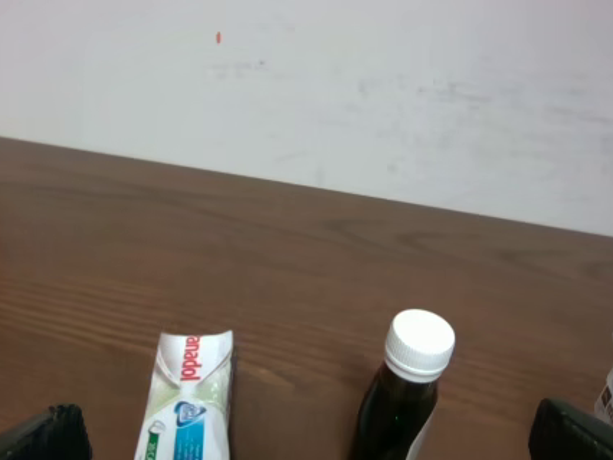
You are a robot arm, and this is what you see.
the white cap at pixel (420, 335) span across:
2.8 cm
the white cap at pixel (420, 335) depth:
21.3 cm
